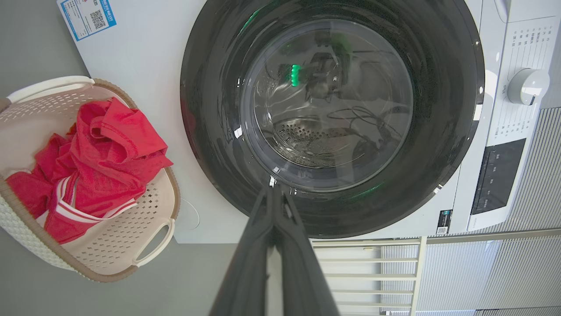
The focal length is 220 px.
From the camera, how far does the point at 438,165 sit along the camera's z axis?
32.2cm

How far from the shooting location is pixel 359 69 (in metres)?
0.33

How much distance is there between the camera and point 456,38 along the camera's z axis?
0.813ft

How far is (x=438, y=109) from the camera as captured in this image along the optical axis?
296mm

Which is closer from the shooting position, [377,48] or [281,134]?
[377,48]

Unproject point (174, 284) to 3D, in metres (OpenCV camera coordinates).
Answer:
(-0.283, 0.353, 0.560)

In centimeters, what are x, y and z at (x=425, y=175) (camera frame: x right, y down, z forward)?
(23.3, 3.7, 33.6)

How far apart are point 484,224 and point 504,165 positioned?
14.2 centimetres

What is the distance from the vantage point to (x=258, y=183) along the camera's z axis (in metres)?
0.40

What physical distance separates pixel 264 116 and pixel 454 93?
282 mm

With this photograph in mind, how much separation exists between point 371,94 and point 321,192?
0.19 meters

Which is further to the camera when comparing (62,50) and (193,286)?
(193,286)

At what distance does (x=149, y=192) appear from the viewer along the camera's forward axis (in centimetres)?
44.0

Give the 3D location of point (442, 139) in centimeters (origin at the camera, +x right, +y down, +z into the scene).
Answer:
(23.8, -1.9, 30.6)

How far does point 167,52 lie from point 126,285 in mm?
469

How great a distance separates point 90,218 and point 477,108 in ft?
1.83

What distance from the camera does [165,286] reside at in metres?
0.53

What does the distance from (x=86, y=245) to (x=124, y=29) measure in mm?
371

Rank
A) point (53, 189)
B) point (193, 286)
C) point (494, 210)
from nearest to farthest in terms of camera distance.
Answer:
point (53, 189) → point (494, 210) → point (193, 286)

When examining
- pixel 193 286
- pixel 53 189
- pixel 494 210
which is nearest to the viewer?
pixel 53 189

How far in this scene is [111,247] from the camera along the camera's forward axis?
1.182 feet

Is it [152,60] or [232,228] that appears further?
[232,228]

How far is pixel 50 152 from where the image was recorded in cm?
31.6
